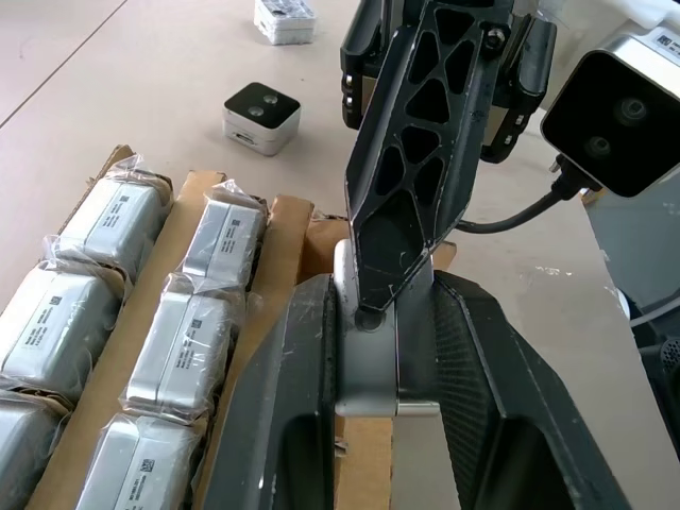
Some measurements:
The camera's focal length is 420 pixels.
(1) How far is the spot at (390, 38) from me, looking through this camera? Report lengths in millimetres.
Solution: Roughly 109 millimetres.
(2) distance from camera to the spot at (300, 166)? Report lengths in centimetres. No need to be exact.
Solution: The spot at (300, 166) sits about 26 centimetres away.
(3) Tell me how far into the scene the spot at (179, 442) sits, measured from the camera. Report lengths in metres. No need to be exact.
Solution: Somewhere near 0.12 metres.
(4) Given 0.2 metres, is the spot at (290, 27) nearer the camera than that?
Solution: no
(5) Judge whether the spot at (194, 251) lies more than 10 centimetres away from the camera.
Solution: yes
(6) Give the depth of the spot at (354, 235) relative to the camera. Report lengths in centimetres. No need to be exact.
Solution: Its depth is about 9 centimetres.
